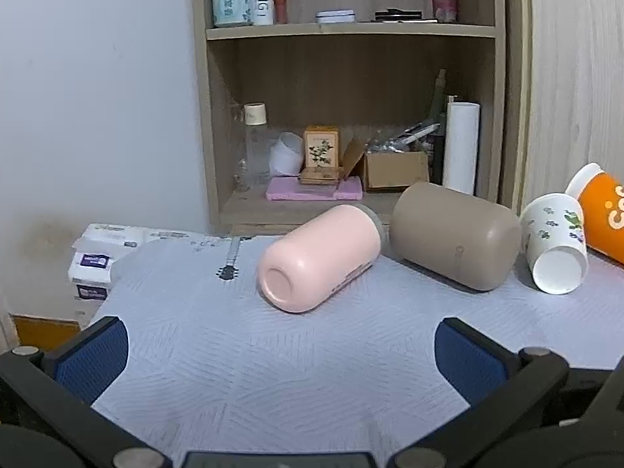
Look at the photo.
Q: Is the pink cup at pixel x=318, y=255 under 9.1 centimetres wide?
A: Yes
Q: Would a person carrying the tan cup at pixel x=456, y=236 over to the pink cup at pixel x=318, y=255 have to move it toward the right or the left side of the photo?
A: Left
